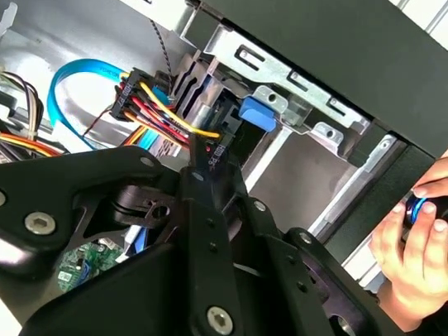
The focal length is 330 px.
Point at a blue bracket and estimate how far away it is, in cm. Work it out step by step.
Location: (258, 110)
Edge pixels: (240, 104), (276, 123)
Apparent size = sqrt((276 - 240)^2 + (123 - 104)^2) = 41 px
True size: about 1.8 cm
Depth = focal length * true size / apparent size = 330 * 1.8 / 41 = 14.5 cm
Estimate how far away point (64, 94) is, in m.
0.284
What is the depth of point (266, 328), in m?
0.077
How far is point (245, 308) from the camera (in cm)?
8.0
